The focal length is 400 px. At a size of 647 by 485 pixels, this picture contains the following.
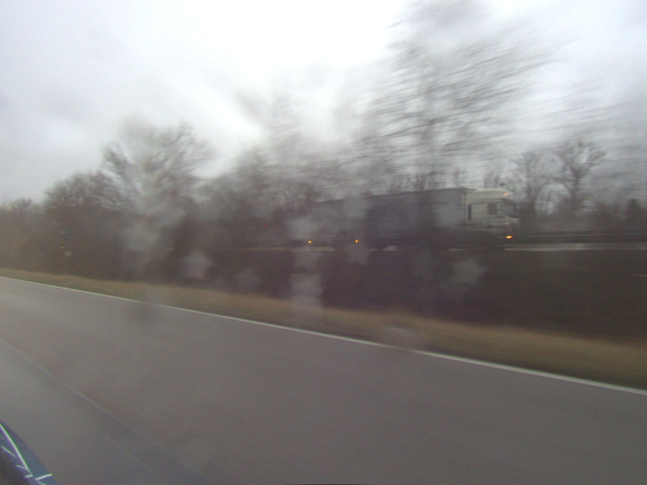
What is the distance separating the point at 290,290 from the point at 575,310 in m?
8.26

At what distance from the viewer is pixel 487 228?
1025 centimetres

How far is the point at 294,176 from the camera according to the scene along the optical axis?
13686 mm

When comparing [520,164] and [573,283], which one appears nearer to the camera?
[573,283]

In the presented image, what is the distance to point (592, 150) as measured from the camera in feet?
39.5

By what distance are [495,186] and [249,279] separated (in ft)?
29.2

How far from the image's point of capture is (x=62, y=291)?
50.8ft

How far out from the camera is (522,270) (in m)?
9.74

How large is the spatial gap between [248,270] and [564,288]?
986 centimetres

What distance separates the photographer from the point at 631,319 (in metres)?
7.80

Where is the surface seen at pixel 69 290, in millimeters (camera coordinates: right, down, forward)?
(-10225, 1870, 16477)

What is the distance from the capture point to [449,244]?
36.1 feet

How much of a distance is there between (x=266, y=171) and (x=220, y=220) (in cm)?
283

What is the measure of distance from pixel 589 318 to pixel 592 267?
1143mm

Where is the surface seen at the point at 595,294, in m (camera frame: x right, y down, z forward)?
(5.93, 1.09, 8.70)

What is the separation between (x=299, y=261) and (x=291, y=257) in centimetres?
131

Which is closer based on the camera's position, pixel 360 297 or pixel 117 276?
pixel 360 297

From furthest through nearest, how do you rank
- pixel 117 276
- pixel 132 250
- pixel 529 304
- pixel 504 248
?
1. pixel 132 250
2. pixel 117 276
3. pixel 504 248
4. pixel 529 304

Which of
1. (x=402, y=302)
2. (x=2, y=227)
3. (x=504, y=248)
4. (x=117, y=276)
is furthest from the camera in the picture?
(x=2, y=227)

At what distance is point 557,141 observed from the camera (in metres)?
11.6

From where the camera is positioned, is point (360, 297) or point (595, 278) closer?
point (595, 278)

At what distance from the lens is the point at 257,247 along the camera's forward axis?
14456 mm

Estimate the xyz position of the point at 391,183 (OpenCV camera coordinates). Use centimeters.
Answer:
(212, -179, 1248)
